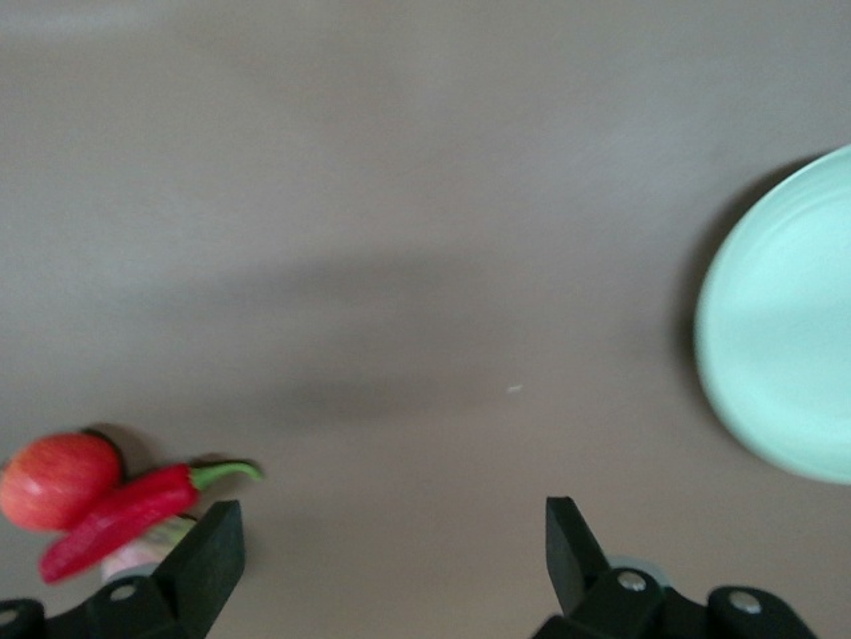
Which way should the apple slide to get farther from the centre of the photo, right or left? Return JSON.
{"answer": "left"}
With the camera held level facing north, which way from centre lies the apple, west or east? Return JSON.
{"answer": "west"}
